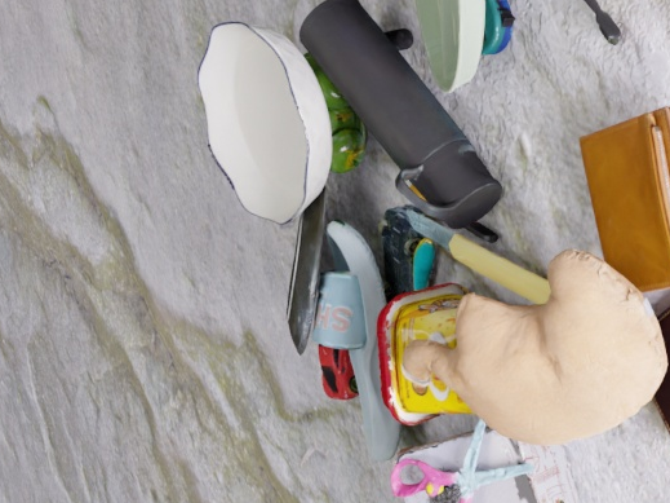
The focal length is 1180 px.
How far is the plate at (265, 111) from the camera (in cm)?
117.9
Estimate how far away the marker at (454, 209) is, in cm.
108.8
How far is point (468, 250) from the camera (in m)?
1.022
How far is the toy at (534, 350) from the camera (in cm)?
91.2
